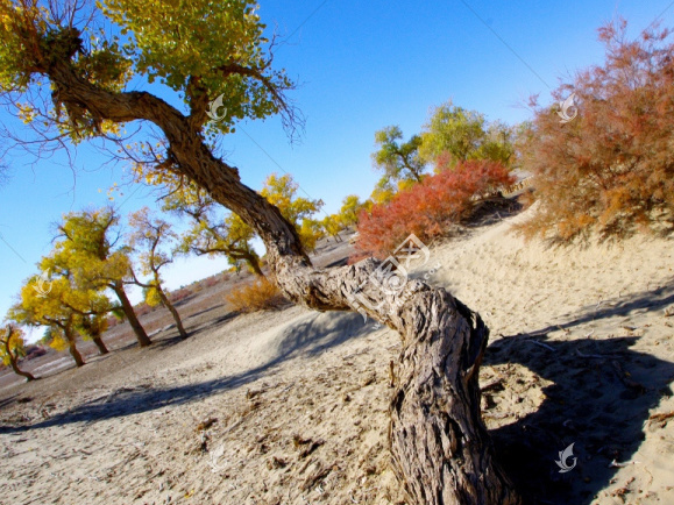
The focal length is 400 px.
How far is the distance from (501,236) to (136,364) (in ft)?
48.8

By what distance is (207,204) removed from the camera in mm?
6669

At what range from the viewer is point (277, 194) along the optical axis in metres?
23.8

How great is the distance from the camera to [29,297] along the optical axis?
22.0m

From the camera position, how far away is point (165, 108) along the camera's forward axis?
5615mm

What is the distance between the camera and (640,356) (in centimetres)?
357

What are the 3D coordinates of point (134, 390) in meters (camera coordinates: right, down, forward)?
(-5.23, 3.71, 11.30)

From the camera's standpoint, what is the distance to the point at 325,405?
15.7ft

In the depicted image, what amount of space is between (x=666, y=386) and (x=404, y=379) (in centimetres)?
223

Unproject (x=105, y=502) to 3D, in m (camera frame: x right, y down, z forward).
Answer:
(-2.44, 2.70, 4.53)

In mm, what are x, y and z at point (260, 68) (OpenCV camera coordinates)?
(-1075, -2730, 6495)

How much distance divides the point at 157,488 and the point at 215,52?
5.16 metres

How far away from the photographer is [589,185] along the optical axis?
26.7ft

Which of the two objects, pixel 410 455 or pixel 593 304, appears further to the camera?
pixel 593 304

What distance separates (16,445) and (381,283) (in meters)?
8.44

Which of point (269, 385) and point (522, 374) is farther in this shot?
point (269, 385)

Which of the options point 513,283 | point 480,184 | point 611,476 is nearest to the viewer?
point 611,476

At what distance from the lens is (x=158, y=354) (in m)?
18.2

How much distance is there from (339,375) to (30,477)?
4.55 metres

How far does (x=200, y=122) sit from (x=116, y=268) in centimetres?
1727

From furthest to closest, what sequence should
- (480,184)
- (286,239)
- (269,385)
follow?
(480,184) → (269,385) → (286,239)

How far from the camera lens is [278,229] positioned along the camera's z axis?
5.68m

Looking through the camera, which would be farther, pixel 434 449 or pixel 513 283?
pixel 513 283
